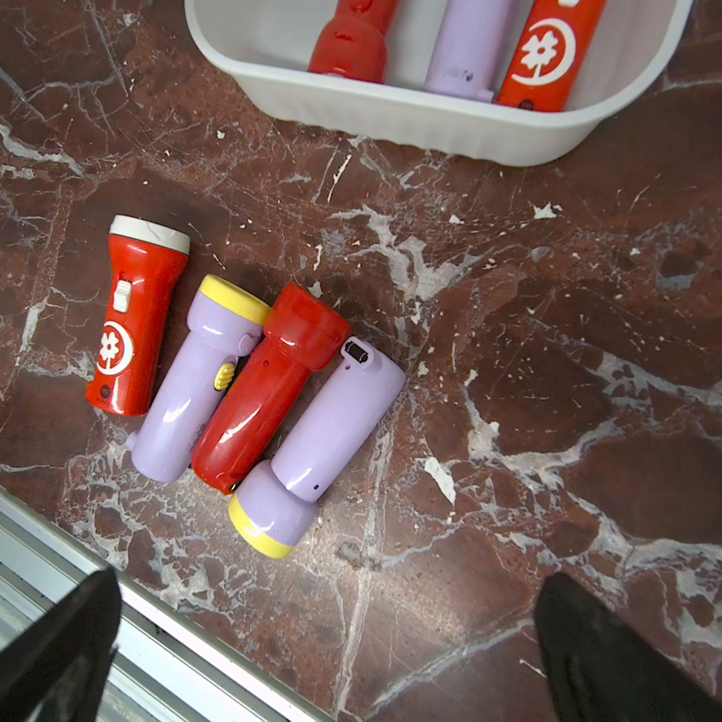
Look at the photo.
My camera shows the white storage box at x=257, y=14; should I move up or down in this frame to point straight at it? up
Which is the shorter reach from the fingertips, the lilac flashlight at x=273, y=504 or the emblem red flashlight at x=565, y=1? the lilac flashlight
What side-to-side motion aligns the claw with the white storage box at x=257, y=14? 49 millimetres left
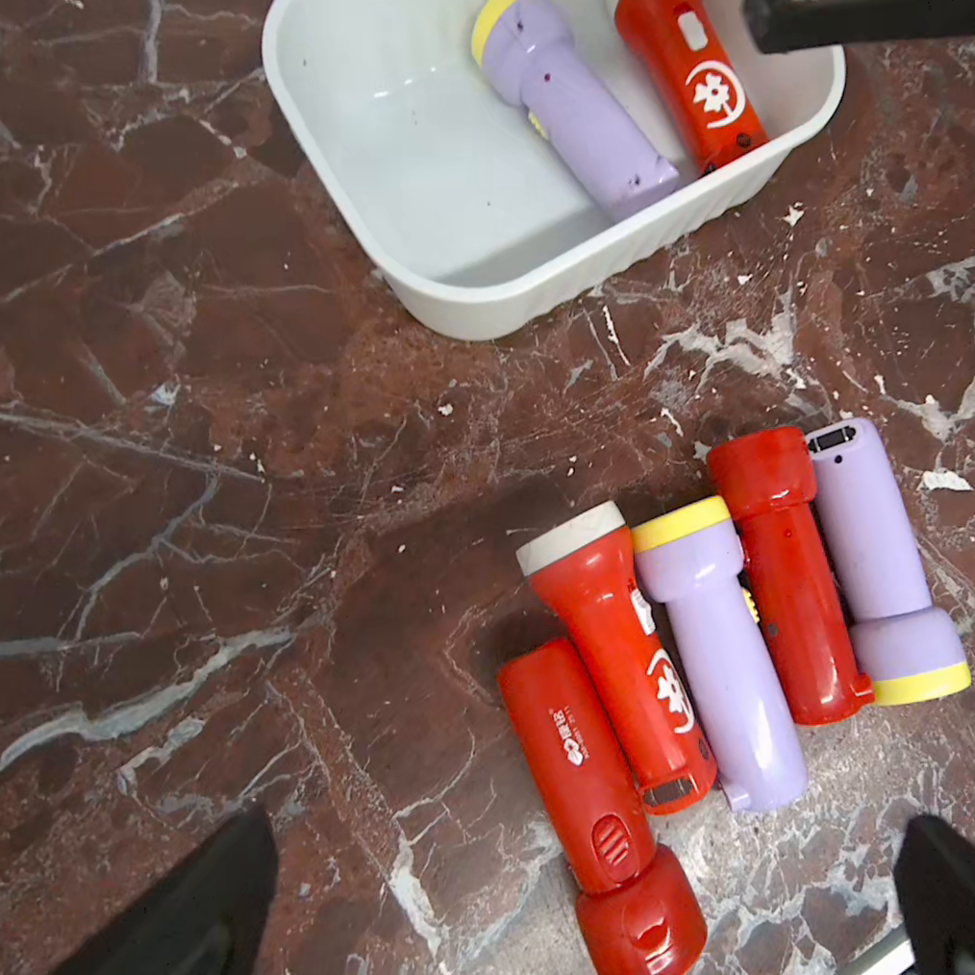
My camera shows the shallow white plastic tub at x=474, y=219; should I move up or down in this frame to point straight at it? up
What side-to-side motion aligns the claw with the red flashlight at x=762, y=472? 80 millimetres right
